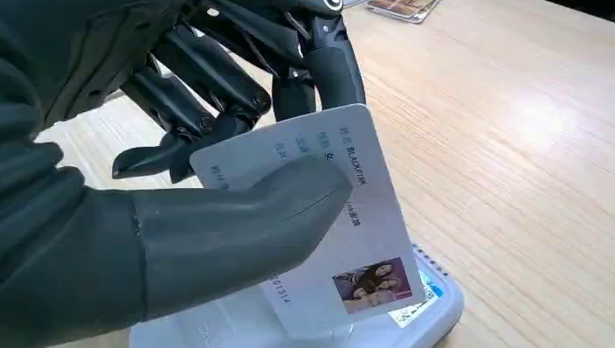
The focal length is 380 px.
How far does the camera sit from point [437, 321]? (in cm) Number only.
14.3
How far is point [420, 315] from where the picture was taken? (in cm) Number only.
14.4
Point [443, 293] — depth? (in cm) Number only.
14.9
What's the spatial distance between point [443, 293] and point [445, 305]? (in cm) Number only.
0.5
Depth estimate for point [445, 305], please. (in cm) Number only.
14.6
